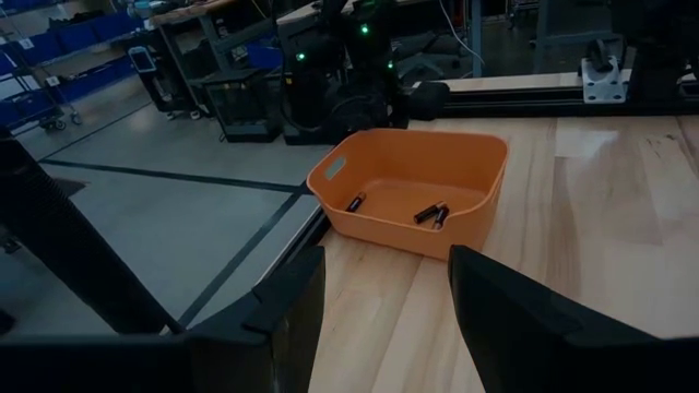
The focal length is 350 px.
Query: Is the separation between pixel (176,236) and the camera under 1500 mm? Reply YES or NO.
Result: NO.
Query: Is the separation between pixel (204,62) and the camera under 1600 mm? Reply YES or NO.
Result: NO.
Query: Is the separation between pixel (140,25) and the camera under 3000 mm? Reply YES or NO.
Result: NO.
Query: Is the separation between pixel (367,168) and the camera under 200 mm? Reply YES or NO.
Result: NO.
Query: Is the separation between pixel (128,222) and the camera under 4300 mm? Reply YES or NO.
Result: YES.
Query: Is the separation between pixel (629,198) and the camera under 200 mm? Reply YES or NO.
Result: NO.
